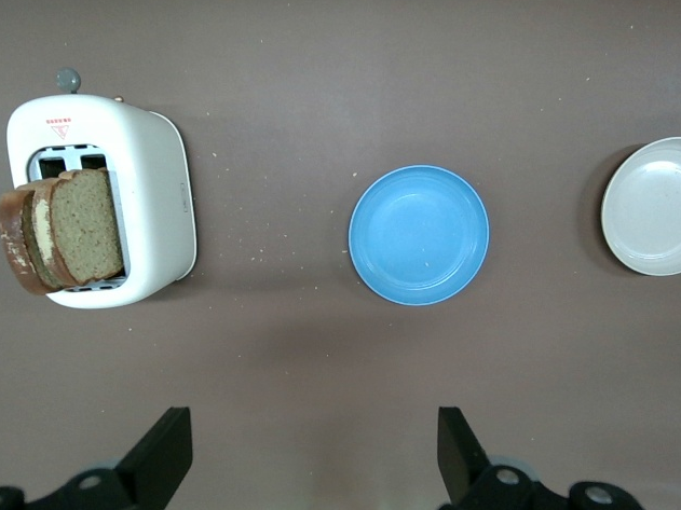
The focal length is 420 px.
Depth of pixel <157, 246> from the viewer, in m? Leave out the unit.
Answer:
0.460
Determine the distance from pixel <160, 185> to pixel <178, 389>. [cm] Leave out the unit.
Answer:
33.2
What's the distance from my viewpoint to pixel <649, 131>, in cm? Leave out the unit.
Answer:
59.1
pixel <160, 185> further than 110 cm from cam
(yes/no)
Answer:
No
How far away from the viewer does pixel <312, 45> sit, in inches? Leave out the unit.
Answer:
22.0
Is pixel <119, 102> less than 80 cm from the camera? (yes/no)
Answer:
Yes
